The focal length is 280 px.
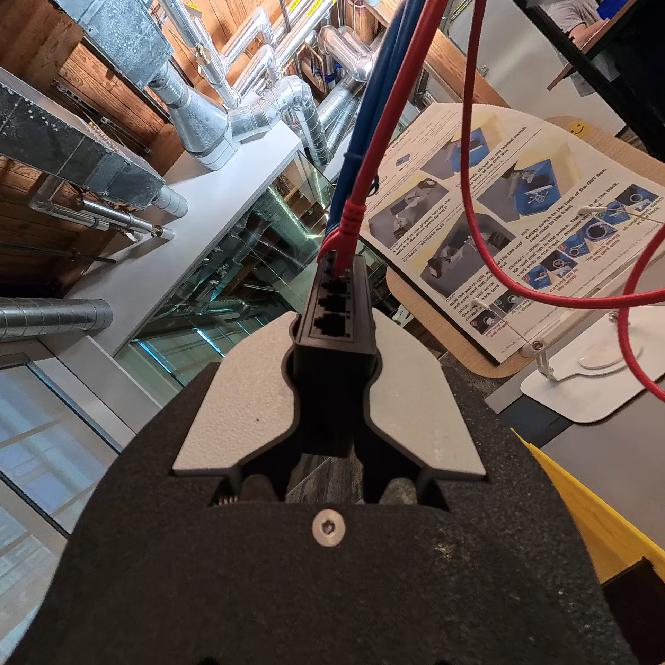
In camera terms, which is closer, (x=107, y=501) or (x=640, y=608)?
(x=107, y=501)

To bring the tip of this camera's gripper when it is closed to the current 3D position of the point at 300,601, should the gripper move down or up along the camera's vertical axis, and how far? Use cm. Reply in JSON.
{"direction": "down", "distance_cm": 4.8}

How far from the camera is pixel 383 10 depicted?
7.867 ft

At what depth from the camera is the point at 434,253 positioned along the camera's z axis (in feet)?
1.36

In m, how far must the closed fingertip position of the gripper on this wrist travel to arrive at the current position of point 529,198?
0.41

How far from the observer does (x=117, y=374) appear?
2.83m

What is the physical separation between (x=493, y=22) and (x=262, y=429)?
20.601 feet

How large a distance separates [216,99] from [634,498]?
11.759 ft

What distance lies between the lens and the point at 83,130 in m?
1.59

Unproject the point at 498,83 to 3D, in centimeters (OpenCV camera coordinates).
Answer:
(240.6, -360.0, 404.2)

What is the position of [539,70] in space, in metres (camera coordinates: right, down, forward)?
(2.917, -3.694, 3.939)

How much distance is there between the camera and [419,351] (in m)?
0.10

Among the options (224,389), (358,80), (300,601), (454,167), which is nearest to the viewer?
(300,601)

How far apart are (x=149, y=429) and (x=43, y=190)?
2697 millimetres

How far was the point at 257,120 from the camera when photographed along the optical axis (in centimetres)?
237.5

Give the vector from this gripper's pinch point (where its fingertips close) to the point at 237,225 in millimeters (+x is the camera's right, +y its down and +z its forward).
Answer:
(-1181, -1329, 3338)

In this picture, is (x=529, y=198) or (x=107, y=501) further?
(x=529, y=198)

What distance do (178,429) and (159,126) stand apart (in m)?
3.59

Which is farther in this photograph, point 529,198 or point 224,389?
point 529,198

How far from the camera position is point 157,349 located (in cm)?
421.6

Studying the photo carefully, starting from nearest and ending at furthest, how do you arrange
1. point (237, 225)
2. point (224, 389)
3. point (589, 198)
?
point (224, 389), point (589, 198), point (237, 225)

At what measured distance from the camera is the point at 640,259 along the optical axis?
9.62 inches

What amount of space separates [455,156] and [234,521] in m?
0.54

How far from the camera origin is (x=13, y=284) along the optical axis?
266.9 centimetres

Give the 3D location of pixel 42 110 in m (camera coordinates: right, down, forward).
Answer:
(-1.396, -1.070, 1.343)

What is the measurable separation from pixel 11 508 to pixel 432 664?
3.12 meters

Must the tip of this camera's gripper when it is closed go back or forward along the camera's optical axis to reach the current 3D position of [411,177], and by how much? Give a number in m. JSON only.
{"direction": "forward", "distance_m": 0.326}
